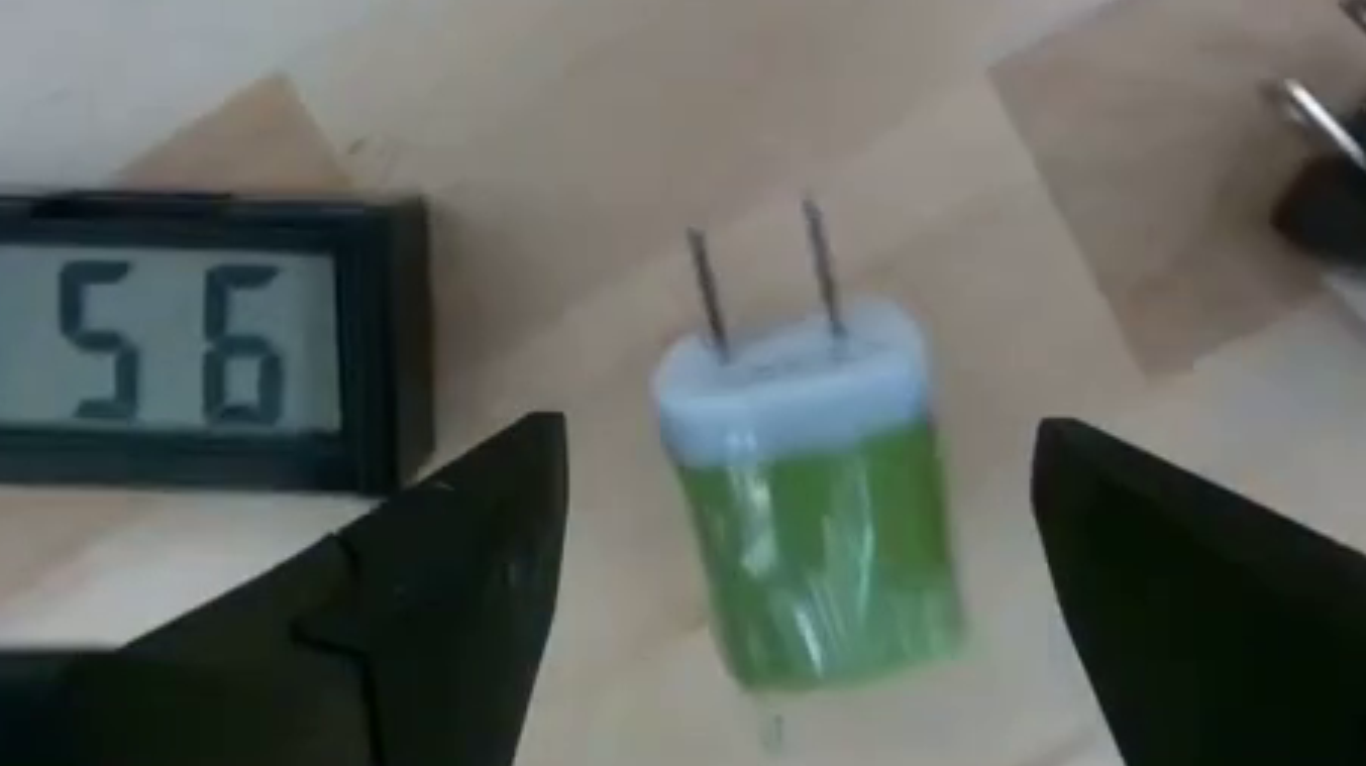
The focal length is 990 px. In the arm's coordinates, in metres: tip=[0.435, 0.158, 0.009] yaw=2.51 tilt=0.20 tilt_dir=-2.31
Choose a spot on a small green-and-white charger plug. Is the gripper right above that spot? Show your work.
Small green-and-white charger plug: pixel (816, 504)
Where the gripper would land: (806, 457)
Gap right in the image ≈ 0.001 m
Gap up in the image ≈ -0.001 m
Image right, in the arm's axes = (cos(yaw), sin(yaw)) = (cos(2.51), sin(2.51)) = (-0.807, 0.590)
Image up, in the arm's axes = (-sin(yaw), cos(yaw)) = (-0.590, -0.807)
Move = gap right · image right + gap up · image up = 0.001 · (-0.807, 0.590) + (-0.001) · (-0.590, -0.807) = (0.000, 0.001) m
New position = tip + move = (0.435, 0.158) + (0.000, 0.001) = (0.435, 0.159) m
Length of the move = √(0.000² + 0.001²) = 0.001 m
Lined up (within 0.02 m)? 0.001 < 0.02, so yes
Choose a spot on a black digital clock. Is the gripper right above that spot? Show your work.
Black digital clock: pixel (128, 337)
Where the gripper would land: (806, 457)
Gap right in the image ≈ -0.077 m
Gap up in the image ≈ 0.013 m
Image right, in the arm's axes = (cos(yaw), sin(yaw)) = (cos(2.51), sin(2.51)) = (-0.807, 0.590)
Image up, in the arm's axes = (-sin(yaw), cos(yaw)) = (-0.590, -0.807)
Move = gap right · image right + gap up · image up = -0.077 · (-0.807, 0.590) + 0.013 · (-0.590, -0.807) = (0.054, -0.056) m
New position = tip + move = (0.435, 0.158) + (0.054, -0.056) = (0.489, 0.102) m
Length of the move = √(0.054² + (-0.056)²) = 0.078 m
Lined up (within 0.02 m)? 0.078 ≥ 0.02, so no
